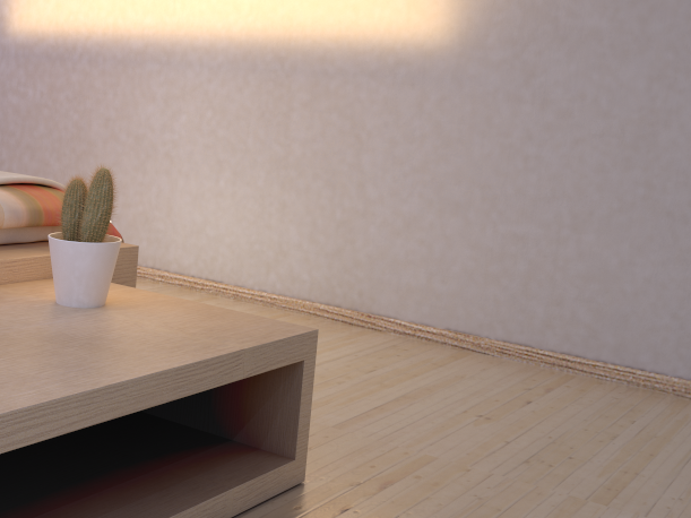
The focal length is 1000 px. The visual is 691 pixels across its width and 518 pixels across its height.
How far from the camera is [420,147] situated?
3.33 meters

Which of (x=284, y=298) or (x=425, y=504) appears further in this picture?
(x=284, y=298)

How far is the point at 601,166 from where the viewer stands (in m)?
3.06

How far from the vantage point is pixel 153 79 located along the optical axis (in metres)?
3.86

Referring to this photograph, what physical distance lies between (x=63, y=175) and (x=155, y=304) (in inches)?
91.1

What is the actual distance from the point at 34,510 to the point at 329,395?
1.13m

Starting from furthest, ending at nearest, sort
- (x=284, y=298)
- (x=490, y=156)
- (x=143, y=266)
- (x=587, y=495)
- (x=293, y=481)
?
1. (x=143, y=266)
2. (x=284, y=298)
3. (x=490, y=156)
4. (x=587, y=495)
5. (x=293, y=481)

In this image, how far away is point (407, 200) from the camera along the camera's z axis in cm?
337

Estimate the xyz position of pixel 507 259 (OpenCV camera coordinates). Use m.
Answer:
(0.51, 0.00, 3.22)

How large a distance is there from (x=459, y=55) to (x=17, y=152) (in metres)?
2.08

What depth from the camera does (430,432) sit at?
2.39m

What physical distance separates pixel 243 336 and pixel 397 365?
48.4 inches

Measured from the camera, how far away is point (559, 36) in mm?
3082

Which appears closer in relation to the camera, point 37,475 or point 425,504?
point 37,475

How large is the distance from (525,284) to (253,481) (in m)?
1.59

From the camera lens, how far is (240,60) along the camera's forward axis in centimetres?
365

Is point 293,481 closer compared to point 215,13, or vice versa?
point 293,481

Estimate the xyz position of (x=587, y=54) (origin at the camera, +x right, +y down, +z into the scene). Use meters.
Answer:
(0.72, -0.61, 3.05)

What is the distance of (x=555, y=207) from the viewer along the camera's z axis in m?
3.13

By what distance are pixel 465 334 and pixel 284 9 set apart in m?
1.31

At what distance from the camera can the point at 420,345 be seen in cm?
328

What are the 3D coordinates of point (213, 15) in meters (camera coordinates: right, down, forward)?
(-0.50, -0.92, 3.70)

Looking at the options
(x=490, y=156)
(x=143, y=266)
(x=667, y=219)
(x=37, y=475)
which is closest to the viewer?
(x=37, y=475)
